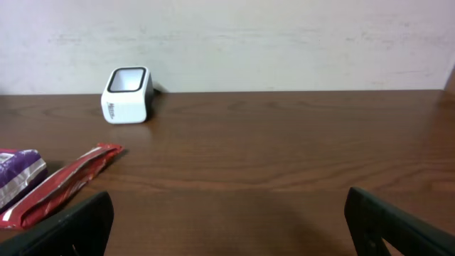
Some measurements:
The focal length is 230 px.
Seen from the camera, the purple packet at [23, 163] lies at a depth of 31 centimetres.
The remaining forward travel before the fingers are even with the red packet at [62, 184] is 16 centimetres.
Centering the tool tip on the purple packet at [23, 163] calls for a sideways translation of 27 centimetres left.
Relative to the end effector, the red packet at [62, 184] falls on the left.
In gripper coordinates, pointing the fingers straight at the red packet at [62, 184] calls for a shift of 21 centimetres left and 12 centimetres down.
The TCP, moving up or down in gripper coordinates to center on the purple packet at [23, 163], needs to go 10 centimetres down.
